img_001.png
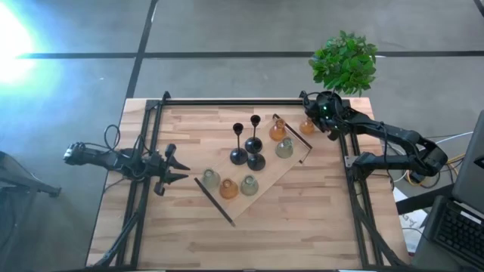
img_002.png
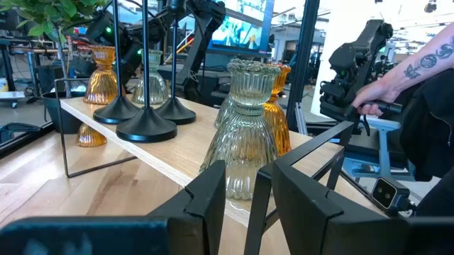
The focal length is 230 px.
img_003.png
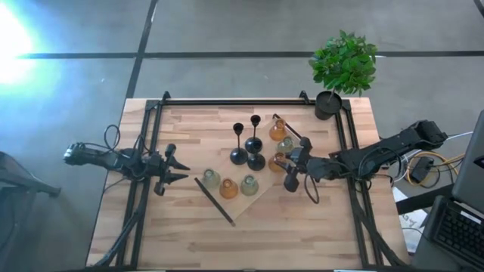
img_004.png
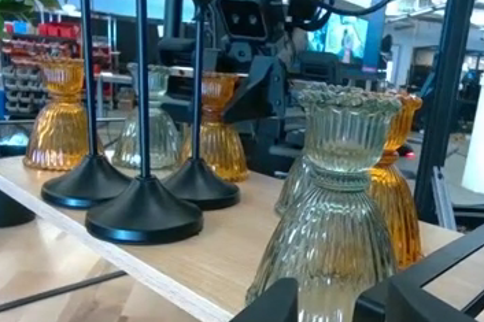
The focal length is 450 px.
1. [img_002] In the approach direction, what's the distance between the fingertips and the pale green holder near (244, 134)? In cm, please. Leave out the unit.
5.0
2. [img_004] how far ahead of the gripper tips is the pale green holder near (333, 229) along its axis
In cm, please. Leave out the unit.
5.2
